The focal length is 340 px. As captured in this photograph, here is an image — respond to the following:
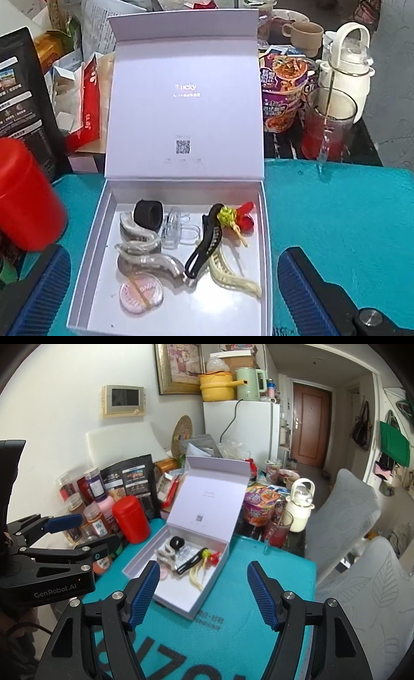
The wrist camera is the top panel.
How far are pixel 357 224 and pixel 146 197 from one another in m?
0.318

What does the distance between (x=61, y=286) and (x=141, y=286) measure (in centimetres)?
31.4

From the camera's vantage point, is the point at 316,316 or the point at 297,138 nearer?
the point at 316,316

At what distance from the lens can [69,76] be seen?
510 millimetres

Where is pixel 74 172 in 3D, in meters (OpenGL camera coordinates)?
(-0.224, -0.008, -0.541)

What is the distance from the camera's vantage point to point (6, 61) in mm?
384

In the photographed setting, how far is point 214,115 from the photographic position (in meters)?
0.471

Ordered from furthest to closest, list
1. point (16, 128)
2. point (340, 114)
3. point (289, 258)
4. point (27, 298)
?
point (340, 114)
point (16, 128)
point (289, 258)
point (27, 298)

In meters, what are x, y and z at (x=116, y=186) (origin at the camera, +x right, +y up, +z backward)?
(-0.130, -0.027, -0.472)

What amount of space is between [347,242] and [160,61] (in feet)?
1.260

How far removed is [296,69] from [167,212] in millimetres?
341

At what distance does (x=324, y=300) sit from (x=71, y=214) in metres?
0.472

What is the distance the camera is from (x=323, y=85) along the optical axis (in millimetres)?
584

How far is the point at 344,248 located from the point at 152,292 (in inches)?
10.56

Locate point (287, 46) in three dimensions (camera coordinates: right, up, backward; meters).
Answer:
(0.215, 0.314, -0.818)

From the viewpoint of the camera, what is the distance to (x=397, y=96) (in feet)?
2.506

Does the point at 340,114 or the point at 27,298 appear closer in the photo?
the point at 27,298

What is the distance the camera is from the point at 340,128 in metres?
0.492

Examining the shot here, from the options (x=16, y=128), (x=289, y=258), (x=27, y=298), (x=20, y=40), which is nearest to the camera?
(x=27, y=298)

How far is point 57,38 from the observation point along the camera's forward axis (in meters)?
0.615

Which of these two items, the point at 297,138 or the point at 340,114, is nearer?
the point at 340,114

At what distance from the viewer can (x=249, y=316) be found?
1.243 ft

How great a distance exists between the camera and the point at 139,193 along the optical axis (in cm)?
48.2
